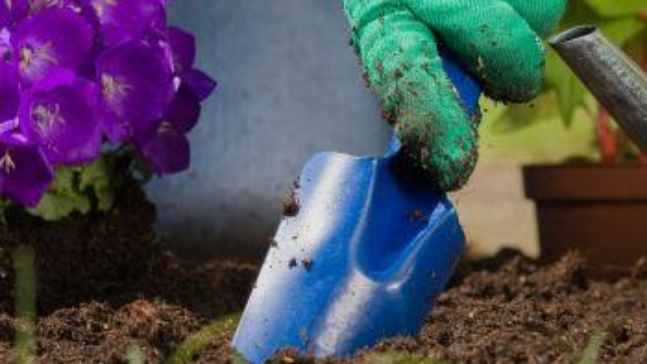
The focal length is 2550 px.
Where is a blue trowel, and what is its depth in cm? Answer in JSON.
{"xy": [355, 255], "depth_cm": 107.6}
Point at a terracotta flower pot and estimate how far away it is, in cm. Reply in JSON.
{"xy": [631, 215], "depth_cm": 130.2}
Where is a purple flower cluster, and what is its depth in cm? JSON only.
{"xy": [15, 37], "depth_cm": 110.6}
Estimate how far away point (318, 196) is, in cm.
108.9
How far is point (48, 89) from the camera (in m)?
1.10
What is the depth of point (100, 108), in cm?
112.9
